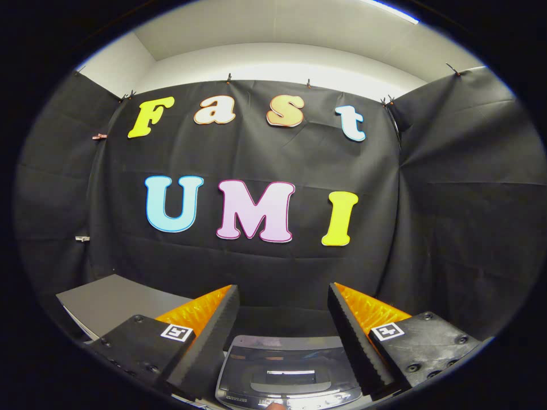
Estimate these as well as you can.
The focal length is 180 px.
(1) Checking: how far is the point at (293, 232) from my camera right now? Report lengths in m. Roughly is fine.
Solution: 0.85 m
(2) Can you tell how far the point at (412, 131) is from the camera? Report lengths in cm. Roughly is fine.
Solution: 67 cm
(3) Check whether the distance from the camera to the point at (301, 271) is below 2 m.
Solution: yes
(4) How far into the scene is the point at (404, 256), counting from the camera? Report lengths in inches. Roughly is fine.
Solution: 29 in
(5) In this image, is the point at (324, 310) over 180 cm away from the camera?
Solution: no
